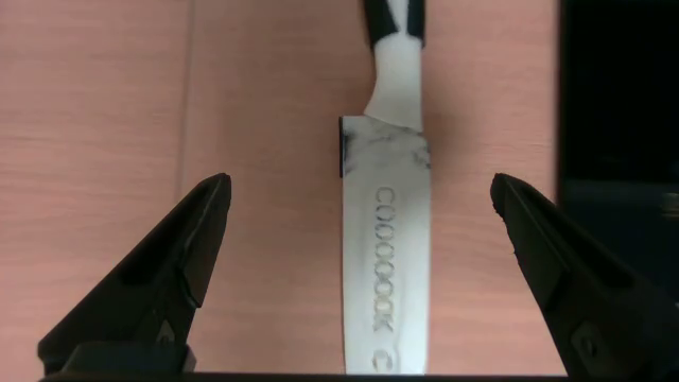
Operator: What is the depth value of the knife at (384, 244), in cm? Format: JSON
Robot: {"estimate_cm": 18}
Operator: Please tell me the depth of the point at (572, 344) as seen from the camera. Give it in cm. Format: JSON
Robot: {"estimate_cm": 9}
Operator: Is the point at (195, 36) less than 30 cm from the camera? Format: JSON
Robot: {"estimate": true}
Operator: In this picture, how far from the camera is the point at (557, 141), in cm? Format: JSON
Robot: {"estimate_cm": 20}
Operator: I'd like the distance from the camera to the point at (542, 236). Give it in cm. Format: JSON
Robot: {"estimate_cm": 10}
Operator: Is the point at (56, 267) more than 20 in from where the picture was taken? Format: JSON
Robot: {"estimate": false}
